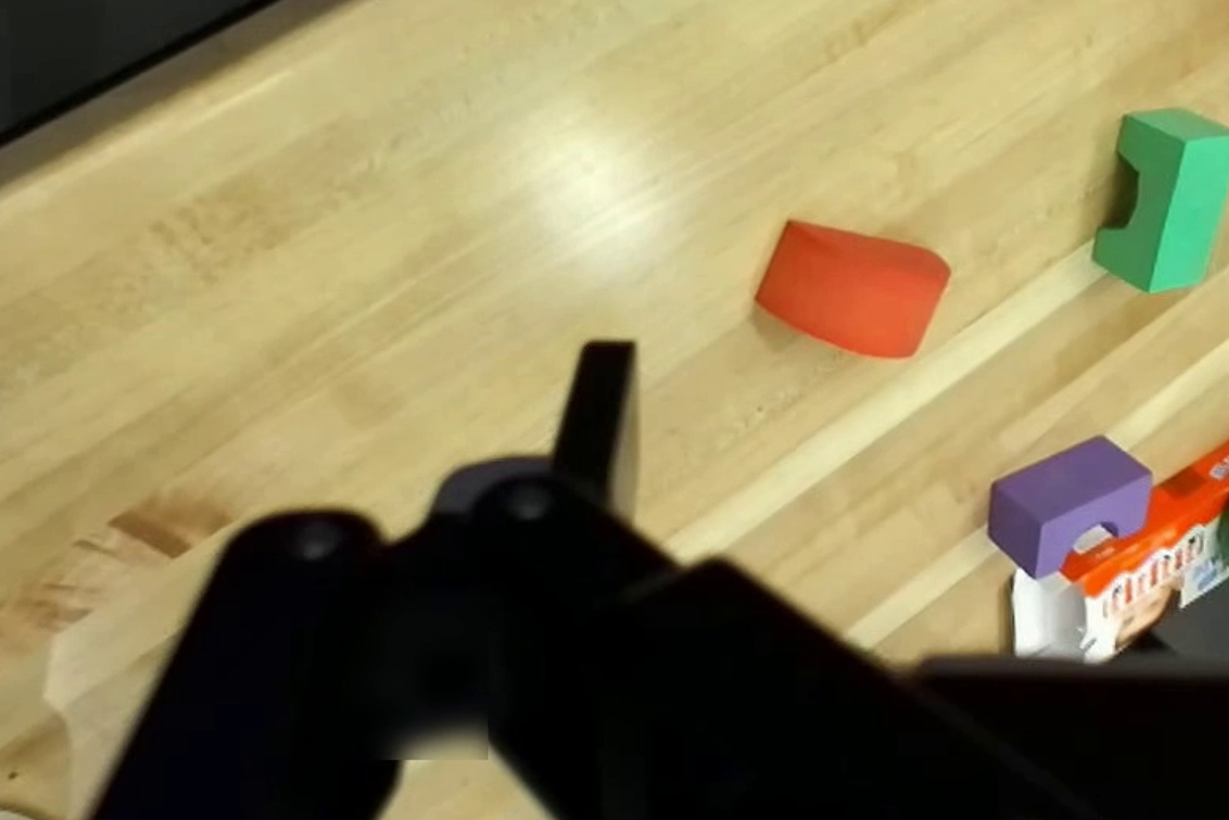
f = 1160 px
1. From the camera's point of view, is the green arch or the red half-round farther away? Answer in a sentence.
Of the two, the red half-round and the green arch, the farther is the green arch.
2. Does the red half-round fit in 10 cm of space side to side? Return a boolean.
True
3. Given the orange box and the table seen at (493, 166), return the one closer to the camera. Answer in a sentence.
From the camera's viewpoint, the closer of the orange box and the table is the table.
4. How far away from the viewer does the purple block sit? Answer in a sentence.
Looking through the camera, the purple block is about 58.3 cm away.
